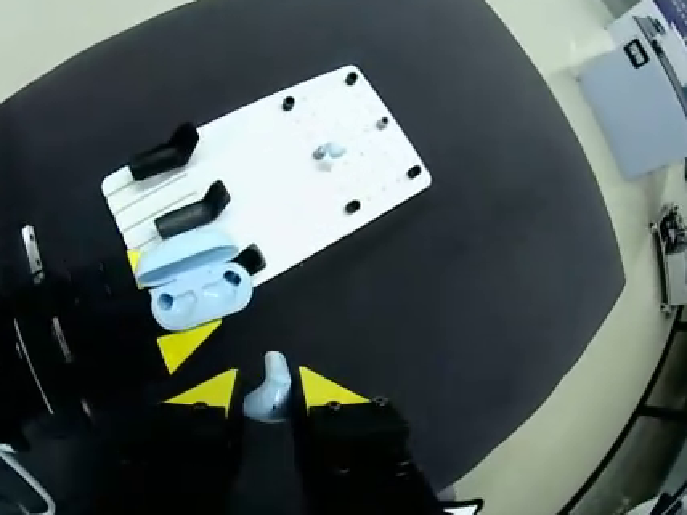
Is it the case that the surface at (93, 106) lies farther from the camera than the surface at (215, 432)?
Yes.

Find the depth of the surface at (252, 228). I need it in meters. Digits only.
0.290

Would you say the surface at (169, 193) is behind the surface at (339, 190), depth-wise, from the camera's view?
No.

camera to the surface at (284, 494) distance pls
I need it in meters. Digits only.
0.277

Could you tell me how far apart the surface at (215, 432) and the surface at (339, 190) really are? I need it in meters. Digits only.
0.270

Depth of the surface at (403, 328) from the viewer? I need it in meters. Digits only.
0.329

Estimate, in the real 3D scene, the distance from the surface at (252, 228) to the surface at (93, 106). I need it in meters. Digits only.
0.224

